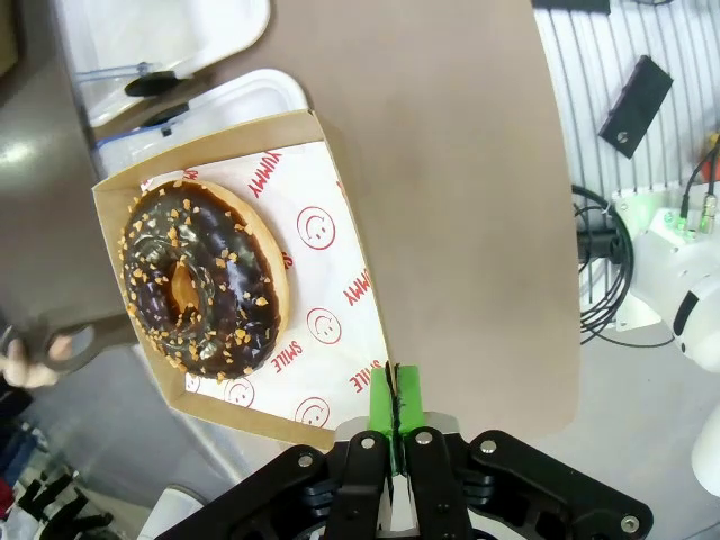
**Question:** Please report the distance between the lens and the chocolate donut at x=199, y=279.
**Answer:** 5.9 inches

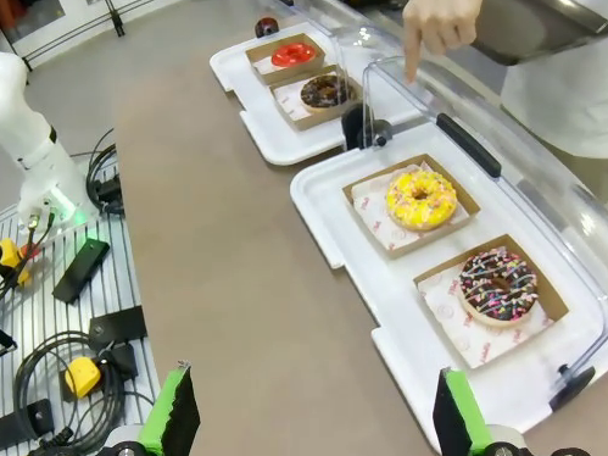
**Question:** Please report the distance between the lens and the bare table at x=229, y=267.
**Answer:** 23.4 inches

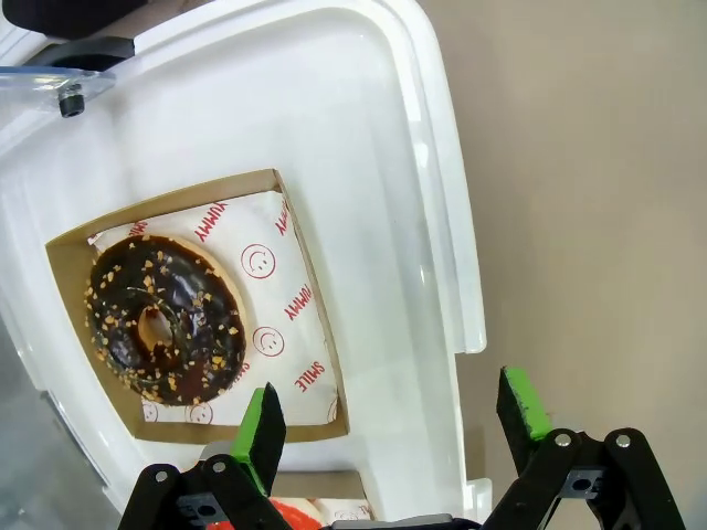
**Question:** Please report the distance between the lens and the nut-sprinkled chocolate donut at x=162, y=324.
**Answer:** 7.4 inches

